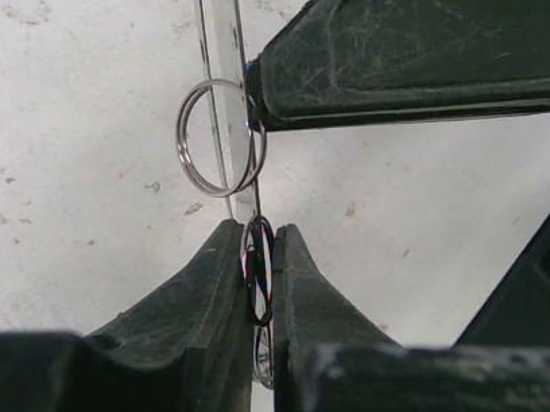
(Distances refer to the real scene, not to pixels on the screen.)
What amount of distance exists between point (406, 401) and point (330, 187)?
1.066 feet

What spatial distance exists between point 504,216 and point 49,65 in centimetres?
30.5

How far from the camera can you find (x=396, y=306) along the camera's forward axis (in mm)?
342

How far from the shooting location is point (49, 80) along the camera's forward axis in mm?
314

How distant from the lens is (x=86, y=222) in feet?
0.97

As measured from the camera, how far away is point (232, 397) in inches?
3.61

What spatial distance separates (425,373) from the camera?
0.108 ft

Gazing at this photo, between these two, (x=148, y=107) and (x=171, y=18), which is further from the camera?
(x=171, y=18)

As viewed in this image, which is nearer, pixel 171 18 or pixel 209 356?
pixel 209 356

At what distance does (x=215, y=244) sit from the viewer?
12.3 cm

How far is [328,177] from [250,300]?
236 millimetres

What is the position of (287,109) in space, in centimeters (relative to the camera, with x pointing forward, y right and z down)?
(10.0, 0.2, -1.7)

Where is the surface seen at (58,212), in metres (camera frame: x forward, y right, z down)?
(0.291, -0.107, 0.003)

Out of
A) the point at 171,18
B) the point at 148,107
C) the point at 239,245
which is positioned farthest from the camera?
the point at 171,18

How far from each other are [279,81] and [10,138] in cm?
23.9

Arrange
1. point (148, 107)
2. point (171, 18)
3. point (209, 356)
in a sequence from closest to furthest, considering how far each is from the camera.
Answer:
point (209, 356) → point (148, 107) → point (171, 18)

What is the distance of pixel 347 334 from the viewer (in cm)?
7.9

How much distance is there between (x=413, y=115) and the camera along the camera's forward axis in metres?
0.10

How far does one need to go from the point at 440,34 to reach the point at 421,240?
10.85 inches

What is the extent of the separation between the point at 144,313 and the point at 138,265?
0.21 m

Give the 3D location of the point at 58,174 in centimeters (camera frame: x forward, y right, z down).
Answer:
(29.7, -11.0, -1.6)

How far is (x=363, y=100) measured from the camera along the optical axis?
0.328 ft

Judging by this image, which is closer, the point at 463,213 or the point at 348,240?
the point at 348,240
